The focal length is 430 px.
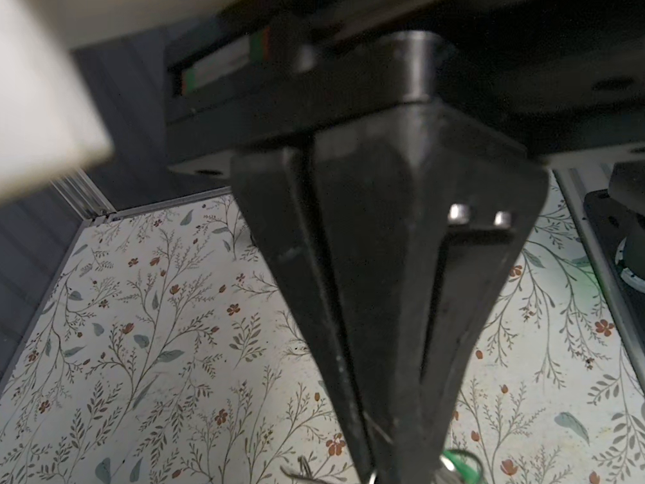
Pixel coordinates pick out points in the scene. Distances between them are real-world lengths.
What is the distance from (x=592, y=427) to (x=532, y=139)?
323mm

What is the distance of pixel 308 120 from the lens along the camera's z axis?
7.5 centimetres

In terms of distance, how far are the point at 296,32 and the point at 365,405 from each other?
67 millimetres

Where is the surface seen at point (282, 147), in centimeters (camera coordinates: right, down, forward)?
(-0.8, -1.6, 8.3)

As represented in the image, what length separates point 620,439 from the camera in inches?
12.51

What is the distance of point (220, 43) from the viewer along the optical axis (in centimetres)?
9.3

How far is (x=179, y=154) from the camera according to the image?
4.04 inches

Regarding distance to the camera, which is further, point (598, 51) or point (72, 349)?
point (72, 349)

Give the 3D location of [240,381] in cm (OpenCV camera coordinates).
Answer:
(-8.7, 14.0, 44.7)

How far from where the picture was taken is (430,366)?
0.310 feet

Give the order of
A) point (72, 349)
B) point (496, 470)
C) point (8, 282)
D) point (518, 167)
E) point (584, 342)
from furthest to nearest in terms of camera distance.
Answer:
point (8, 282) > point (72, 349) > point (584, 342) > point (496, 470) > point (518, 167)

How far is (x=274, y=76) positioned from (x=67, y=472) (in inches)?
20.04

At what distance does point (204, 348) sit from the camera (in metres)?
0.489

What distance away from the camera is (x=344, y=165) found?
7.1 cm

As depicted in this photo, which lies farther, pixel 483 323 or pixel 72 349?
pixel 72 349

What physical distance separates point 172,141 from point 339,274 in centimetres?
5.4

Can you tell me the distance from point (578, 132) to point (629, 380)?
0.342 m

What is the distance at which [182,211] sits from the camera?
682 millimetres

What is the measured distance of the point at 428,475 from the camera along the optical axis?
9.6 centimetres

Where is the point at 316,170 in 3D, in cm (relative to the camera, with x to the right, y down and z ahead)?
(-0.1, -1.1, 7.5)

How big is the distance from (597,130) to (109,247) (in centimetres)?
70.3

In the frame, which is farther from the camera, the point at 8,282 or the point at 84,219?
the point at 84,219

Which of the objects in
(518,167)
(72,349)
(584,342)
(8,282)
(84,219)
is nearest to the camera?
(518,167)
